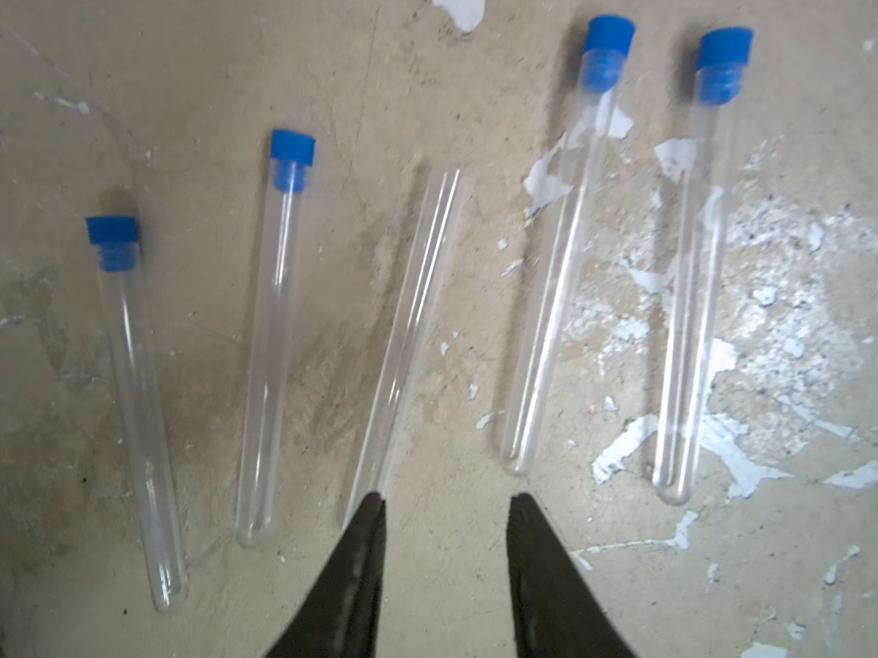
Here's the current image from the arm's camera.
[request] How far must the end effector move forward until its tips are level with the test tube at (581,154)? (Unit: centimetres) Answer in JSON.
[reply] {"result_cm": 10.1}
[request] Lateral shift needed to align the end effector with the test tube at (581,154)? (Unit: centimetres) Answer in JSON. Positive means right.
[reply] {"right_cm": 5.2}
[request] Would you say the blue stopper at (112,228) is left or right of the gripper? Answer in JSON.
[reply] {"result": "left"}
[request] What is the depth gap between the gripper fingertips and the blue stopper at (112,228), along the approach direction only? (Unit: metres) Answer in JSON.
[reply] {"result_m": 0.093}
